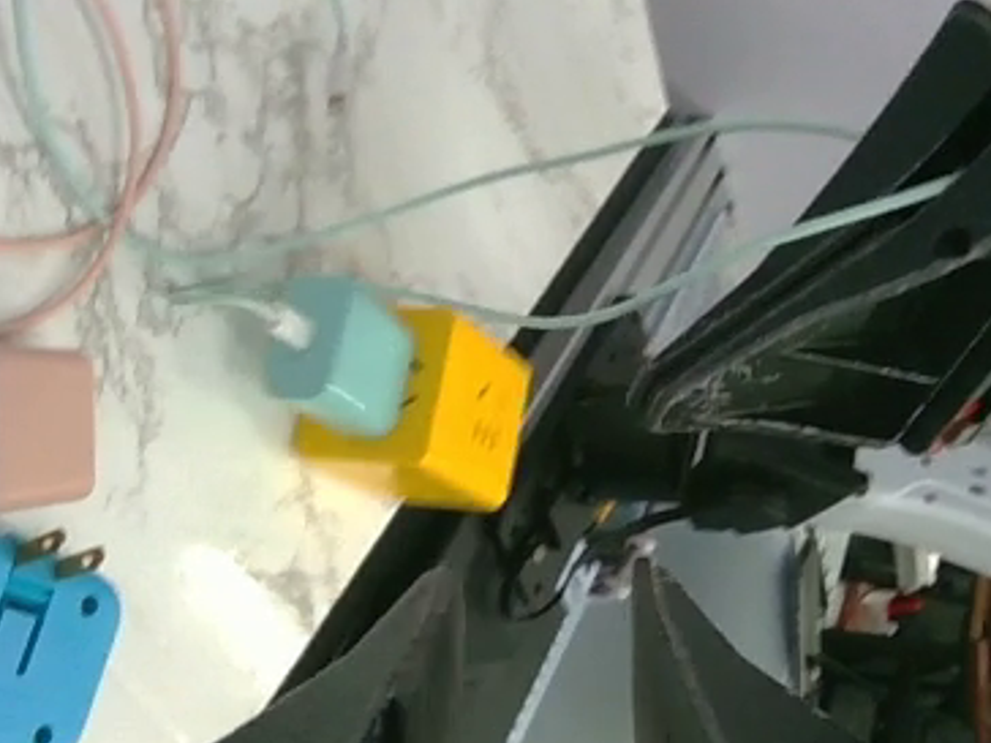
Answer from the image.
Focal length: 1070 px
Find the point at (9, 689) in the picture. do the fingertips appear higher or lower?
higher

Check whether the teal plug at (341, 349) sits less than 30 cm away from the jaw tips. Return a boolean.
true

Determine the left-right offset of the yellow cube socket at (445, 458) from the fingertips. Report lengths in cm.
left: 3.6 cm

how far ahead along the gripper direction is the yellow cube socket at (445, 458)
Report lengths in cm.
15.6 cm

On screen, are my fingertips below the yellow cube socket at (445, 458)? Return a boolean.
true

